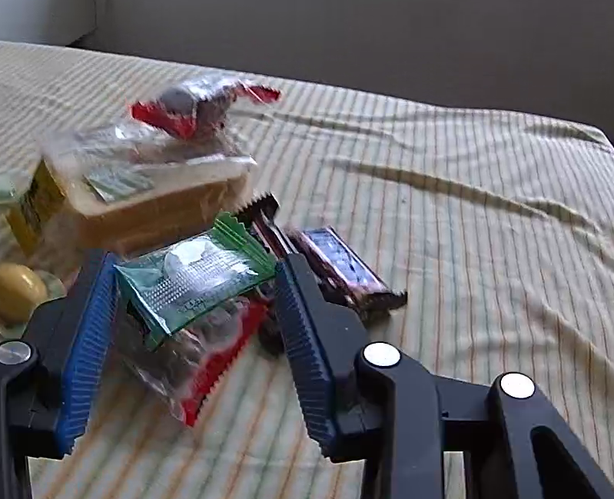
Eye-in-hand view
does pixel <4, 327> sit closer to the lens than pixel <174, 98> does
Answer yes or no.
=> yes
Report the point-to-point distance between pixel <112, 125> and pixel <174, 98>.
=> 50 mm
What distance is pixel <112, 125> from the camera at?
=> 261 mm
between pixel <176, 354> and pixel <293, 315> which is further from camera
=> pixel <176, 354>
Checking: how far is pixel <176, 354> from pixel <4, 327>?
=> 86 mm
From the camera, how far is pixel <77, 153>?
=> 225 mm
